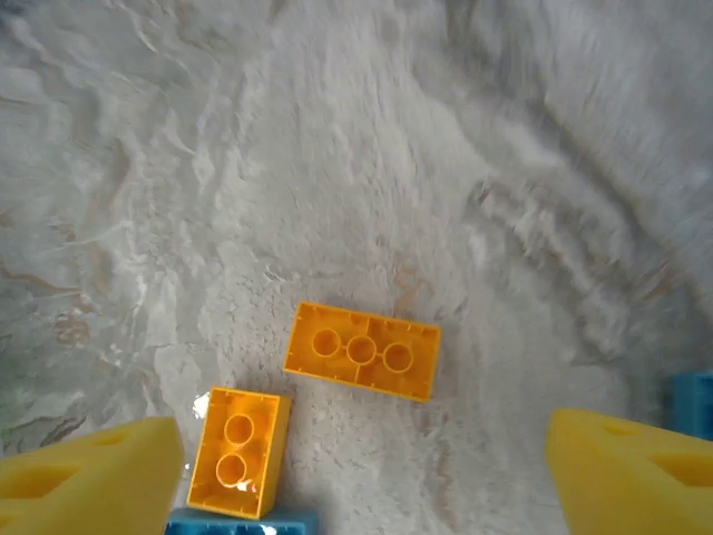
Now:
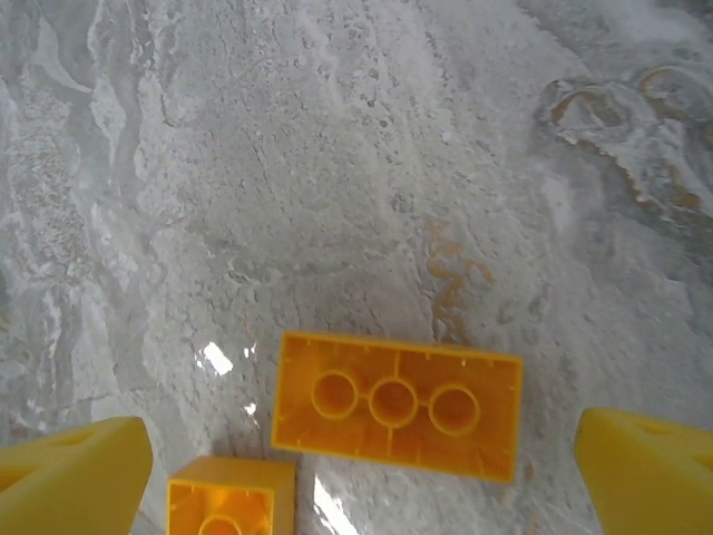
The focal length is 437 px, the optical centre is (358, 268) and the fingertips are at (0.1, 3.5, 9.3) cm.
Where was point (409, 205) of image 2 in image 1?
[386, 243]
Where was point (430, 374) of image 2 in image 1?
[386, 335]
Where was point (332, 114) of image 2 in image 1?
[346, 184]
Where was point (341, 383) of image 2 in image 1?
[331, 336]
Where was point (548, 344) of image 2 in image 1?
[465, 335]
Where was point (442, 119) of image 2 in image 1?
[413, 195]
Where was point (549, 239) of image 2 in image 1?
[471, 271]
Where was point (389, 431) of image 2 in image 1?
[357, 368]
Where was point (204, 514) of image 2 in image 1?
[230, 414]
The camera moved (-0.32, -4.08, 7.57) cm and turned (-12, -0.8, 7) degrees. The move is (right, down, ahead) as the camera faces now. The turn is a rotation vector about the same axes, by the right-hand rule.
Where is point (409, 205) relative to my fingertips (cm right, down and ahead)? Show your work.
Same point in image 1: (386, 243)
Lens distortion: small
Corrected for the turn = (386, 243) rotated by (12, 0.8, -7) degrees = (384, 145)
Shift in y = 145 - 205 = -60 px
Pixels from centre = 145 - 268 = -123 px
Depth = (focal length × move down - pixels from centre × move ahead) / shift = (437 × (-4.08) - (-123) × 7.57) / (-60) = (-1782.96 - (-931.11)) / (-60) = -851.85 / (-60) = 14.2 cm
Right of the camera = (x - centre x) × depth / focal length = (409 - 358) × 14.2 / 437 = 1.7 cm
Down from the camera = (y - centre y) × depth / focal length = (205 - 268) × 14.2 / 437 = -2.0 cm
From the fingertips = (right, down, depth) - fingertips = (1.7, -2.0, 14.2) - (0.1, 3.5, 9.3) = (1.6, -5.5, 4.9) cm
Between the fingers? no
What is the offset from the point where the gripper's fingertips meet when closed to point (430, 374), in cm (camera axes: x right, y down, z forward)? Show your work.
Same point in image 1: (386, 335)
Lens distortion: small
Corrected for the turn = (386, 335) rotated by (12, 0.8, -7) degrees = (394, 239)
Shift in y = 239 - 374 = -135 px
Pixels from centre = 239 - 268 = -29 px
Depth = (focal length × move down - pixels from centre × move ahead) / shift = (437 × (-4.08) - (-29) × 7.57) / (-135) = (-1782.96 - (-219.53)) / (-135) = -1563.43 / (-135) = 11.6 cm
Right of the camera = (x - centre x) × depth / focal length = (430 - 358) × 11.6 / 437 = 1.9 cm
Down from the camera = (y - centre y) × depth / focal length = (374 - 268) × 11.6 / 437 = 2.8 cm
From the fingertips = (right, down, depth) - fingertips = (1.9, 2.8, 11.6) - (0.1, 3.5, 9.3) = (1.8, -0.7, 2.3) cm
Between the fingers? no
